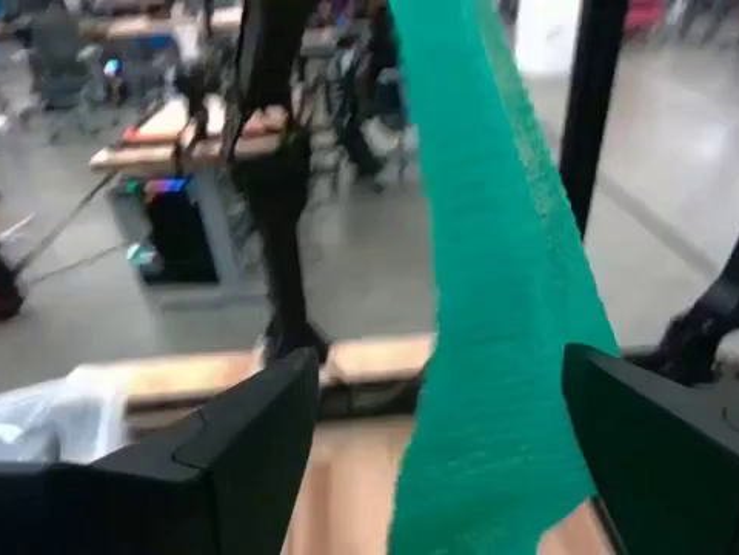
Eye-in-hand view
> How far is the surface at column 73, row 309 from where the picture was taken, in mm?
Roughly 2316mm
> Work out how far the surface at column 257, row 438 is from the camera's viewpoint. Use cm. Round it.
Roughly 7cm
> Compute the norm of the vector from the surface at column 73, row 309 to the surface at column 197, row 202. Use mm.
Roughly 824mm
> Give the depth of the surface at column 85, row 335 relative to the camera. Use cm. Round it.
Roughly 215cm
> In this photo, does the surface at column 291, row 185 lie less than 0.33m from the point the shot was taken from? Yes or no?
No
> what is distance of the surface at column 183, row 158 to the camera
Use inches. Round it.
Roughly 74in
